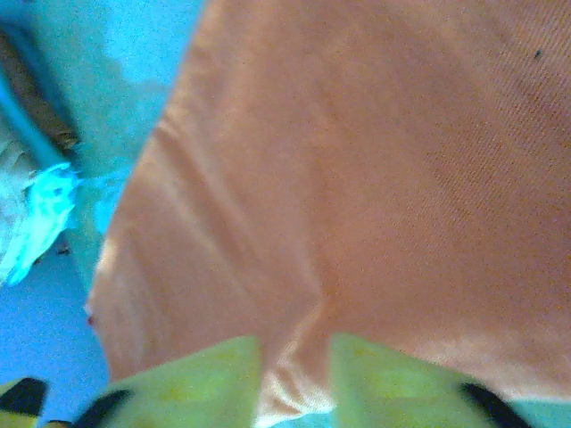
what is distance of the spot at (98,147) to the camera 43.2 cm
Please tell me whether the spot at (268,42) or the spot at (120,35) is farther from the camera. The spot at (120,35)
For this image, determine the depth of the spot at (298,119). 18.9 cm
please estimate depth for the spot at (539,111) 11.4 cm
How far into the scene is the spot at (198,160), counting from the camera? 27.0 cm
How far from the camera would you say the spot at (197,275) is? 31.7 cm
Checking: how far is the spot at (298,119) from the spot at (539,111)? 11.0 cm
